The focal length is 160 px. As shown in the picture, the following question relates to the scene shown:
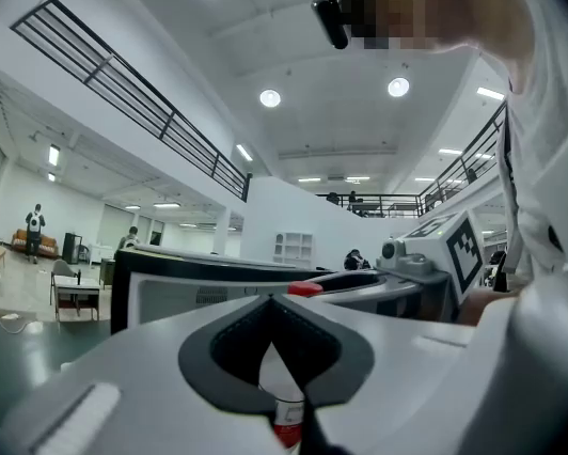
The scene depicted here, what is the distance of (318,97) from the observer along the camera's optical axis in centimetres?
397.1

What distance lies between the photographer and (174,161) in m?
2.37

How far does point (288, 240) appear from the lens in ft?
13.84

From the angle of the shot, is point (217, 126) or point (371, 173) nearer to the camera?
point (217, 126)

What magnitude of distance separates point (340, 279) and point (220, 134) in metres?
4.91

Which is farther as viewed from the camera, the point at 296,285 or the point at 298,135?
the point at 298,135

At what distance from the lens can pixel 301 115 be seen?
4.71 metres

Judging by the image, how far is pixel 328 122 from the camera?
15.986 ft

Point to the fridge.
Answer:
(200, 287)

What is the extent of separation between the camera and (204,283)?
0.674ft

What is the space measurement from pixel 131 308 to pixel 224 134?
5082 millimetres

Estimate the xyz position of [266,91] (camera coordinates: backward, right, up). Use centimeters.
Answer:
(-318.5, -37.6, 335.9)

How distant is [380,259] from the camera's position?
0.18m

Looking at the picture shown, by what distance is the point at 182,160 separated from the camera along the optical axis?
8.305 feet

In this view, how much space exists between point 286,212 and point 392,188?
611.9 centimetres

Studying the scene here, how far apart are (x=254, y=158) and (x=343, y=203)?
3.94 metres

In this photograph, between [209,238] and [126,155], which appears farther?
[209,238]

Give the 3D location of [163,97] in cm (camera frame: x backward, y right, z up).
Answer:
(-193.2, -216.1, 236.4)
